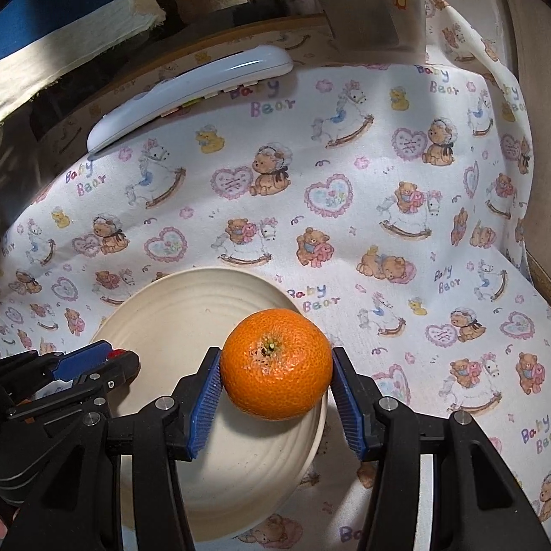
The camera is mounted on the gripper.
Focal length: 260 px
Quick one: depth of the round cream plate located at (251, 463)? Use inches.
4.7 in
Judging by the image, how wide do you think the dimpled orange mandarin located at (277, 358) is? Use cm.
4.8 cm
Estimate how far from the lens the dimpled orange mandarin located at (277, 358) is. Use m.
0.100 m
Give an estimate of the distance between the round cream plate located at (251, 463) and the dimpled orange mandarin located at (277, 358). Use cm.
7.5 cm
